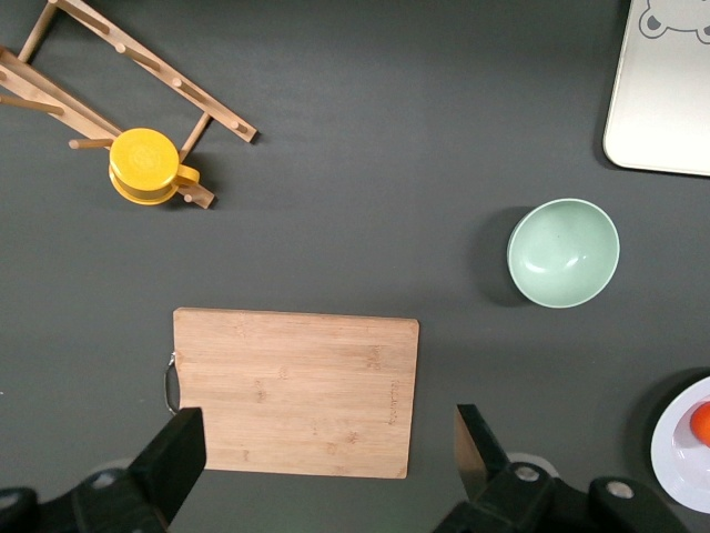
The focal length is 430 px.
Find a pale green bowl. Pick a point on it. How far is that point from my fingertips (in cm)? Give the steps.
Where the fingertips would meet: at (331, 433), depth ≈ 16.4 cm
Pale green bowl: at (563, 247), depth ≈ 55.9 cm
Forward = object depth − fingertip depth = 55.9 − 16.4 = 39.5 cm
Right of the fingertips ≈ 27.8 cm
Down from the fingertips ≈ -9.4 cm
Straight-line distance = √(forward² + right² + down²) = √(39.5² + 27.8² + (-9.4)²) = 49.2 cm
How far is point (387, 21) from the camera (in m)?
0.52
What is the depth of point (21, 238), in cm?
57.0
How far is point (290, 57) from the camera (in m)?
0.53
